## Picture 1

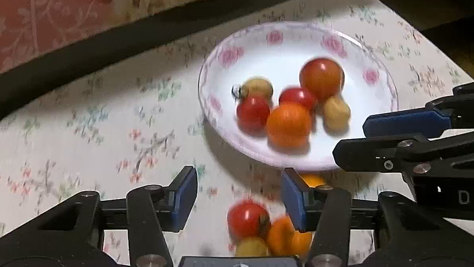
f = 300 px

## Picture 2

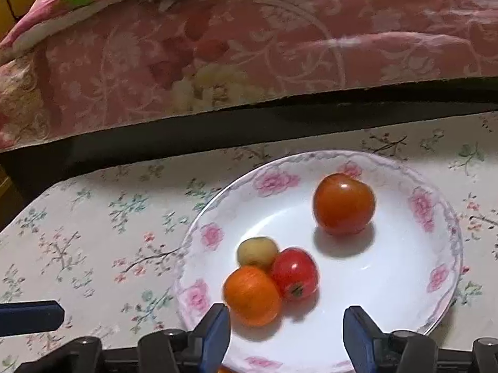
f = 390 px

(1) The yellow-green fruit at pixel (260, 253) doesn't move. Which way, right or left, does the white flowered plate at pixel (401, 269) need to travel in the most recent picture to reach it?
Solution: Left.
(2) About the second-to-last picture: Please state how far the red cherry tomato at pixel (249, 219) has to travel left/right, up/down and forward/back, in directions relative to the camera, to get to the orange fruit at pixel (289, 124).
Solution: 31 millimetres to the right, 60 millimetres up, 40 millimetres forward.
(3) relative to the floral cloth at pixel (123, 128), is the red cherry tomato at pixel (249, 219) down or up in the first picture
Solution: Down.
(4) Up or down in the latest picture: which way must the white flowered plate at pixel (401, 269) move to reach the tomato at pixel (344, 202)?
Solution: Up.
